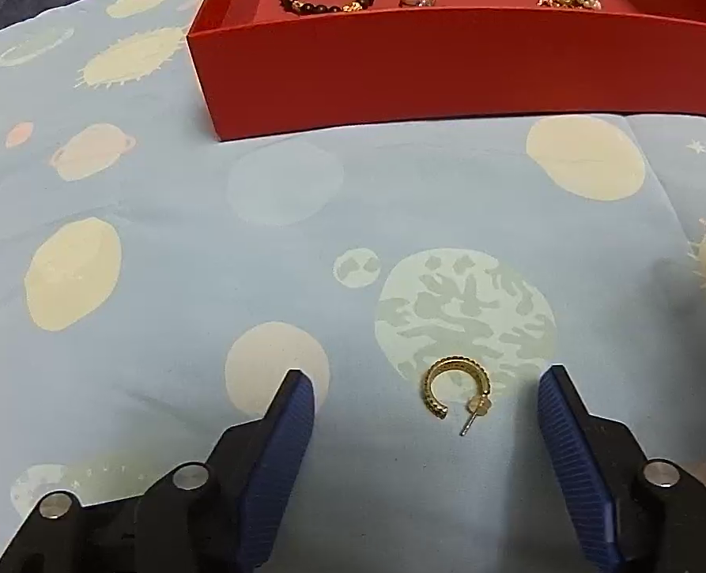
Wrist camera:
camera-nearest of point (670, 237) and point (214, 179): point (670, 237)
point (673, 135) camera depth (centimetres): 17.3
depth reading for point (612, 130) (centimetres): 17.6
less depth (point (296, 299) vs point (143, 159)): point (296, 299)
